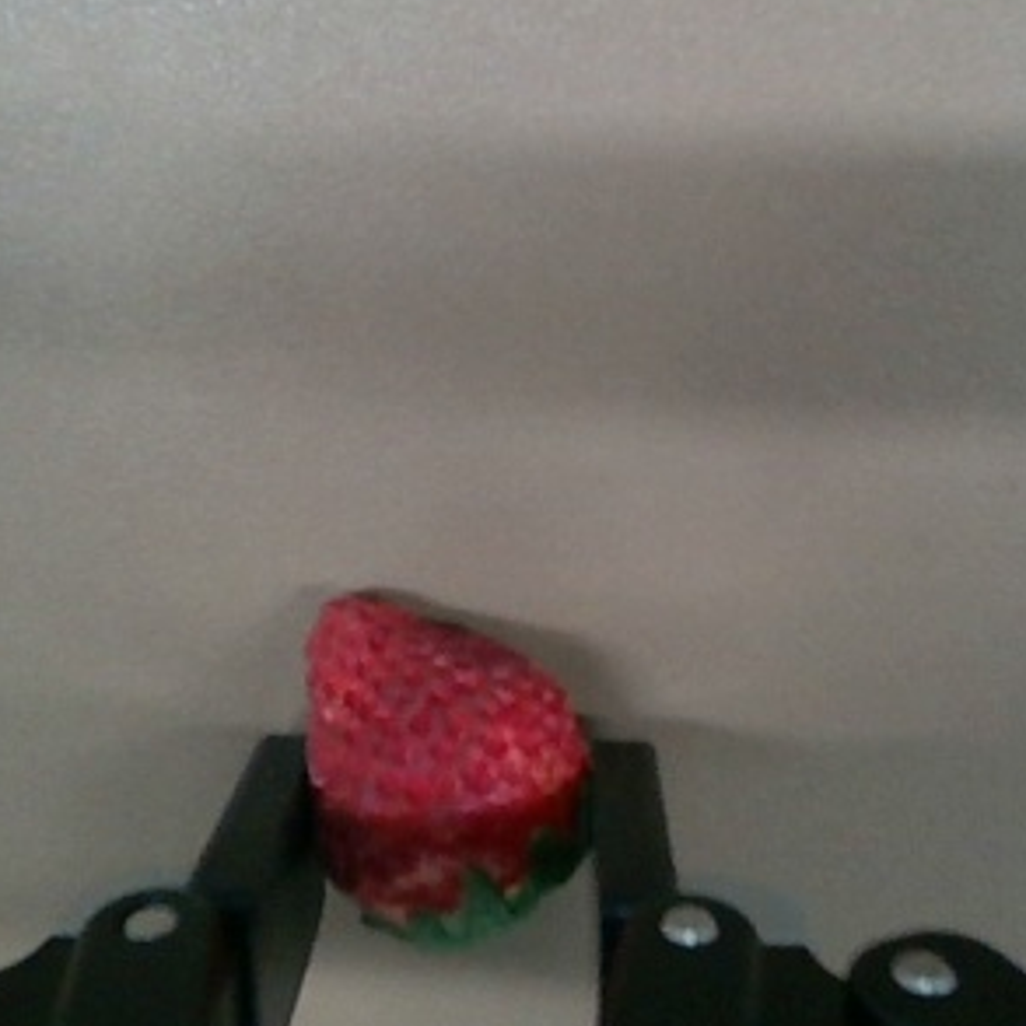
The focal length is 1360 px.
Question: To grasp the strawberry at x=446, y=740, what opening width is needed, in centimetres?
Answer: ~2.9 cm

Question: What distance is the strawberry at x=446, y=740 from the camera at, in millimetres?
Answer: ~140 mm

